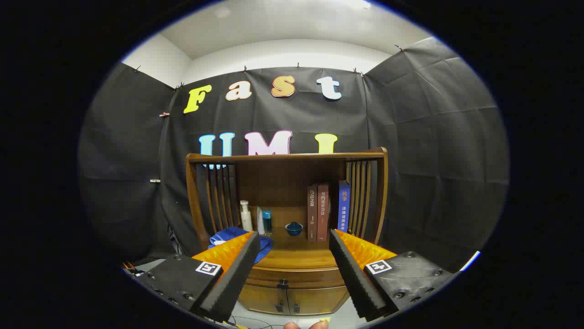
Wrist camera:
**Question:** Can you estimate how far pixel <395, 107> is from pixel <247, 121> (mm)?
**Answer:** About 1091 millimetres

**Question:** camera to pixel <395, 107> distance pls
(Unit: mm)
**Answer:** About 785 millimetres

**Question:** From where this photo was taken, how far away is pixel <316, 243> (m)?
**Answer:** About 0.516 metres

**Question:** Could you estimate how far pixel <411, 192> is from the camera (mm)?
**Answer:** About 682 millimetres

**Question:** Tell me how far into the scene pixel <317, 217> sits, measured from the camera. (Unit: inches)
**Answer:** About 20.5 inches

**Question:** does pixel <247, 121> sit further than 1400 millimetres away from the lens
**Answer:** Nope

